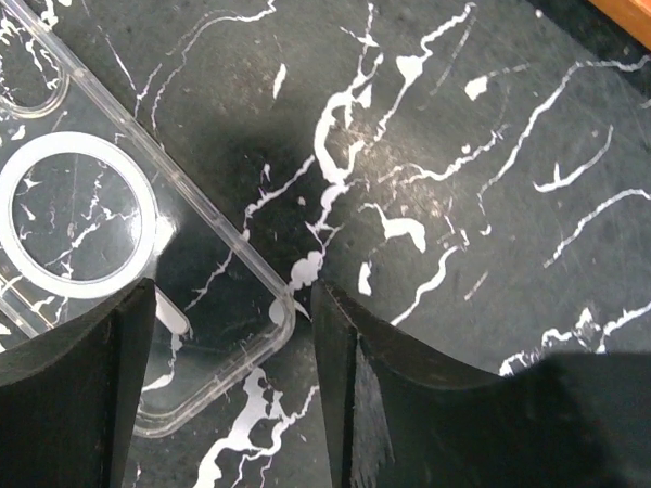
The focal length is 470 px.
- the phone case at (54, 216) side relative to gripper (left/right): left
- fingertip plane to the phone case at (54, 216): 2.3 cm
